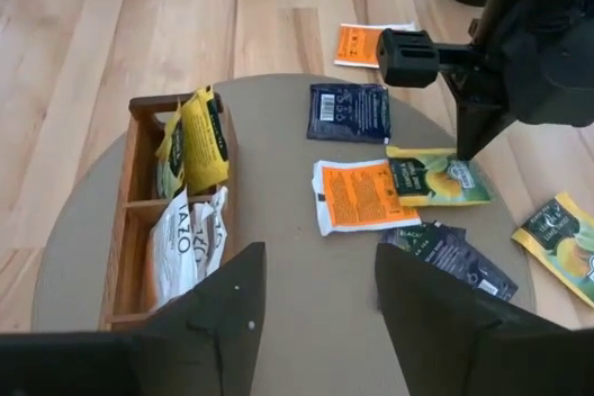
(1) If this photo were flipped left to right, would the orange-and-white packet @ (352, 194) appear to the left or right of the matching yellow packets @ (198, 137)?
Solution: left
(2) Moving the matching yellow packets @ (198, 137) away from the photo's centre by pulling: which side is the puller on, right or left?
Solution: left
(3) The wooden tray @ (136, 206) lands on which side, right or left, if the image is flipped side-to-side?
Solution: right
